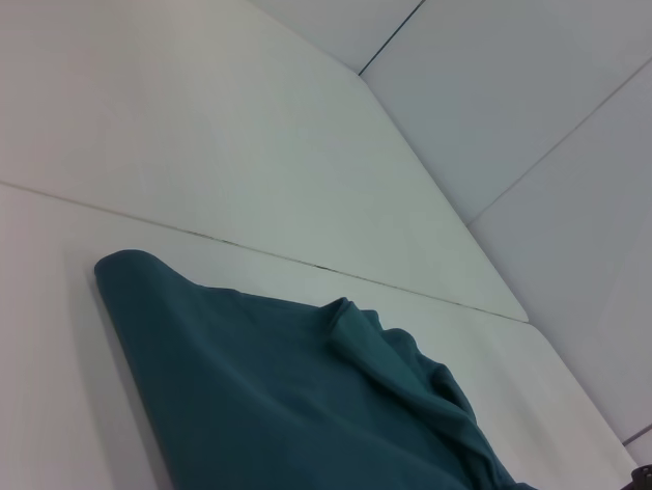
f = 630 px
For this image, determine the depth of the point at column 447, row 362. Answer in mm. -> 595 millimeters
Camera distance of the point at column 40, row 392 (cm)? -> 28 centimeters
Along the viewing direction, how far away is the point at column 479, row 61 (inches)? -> 40 inches
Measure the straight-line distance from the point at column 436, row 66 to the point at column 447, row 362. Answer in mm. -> 633 millimeters
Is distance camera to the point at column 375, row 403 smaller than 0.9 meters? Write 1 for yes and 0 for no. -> 1
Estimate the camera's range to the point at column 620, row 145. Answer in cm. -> 86 centimeters
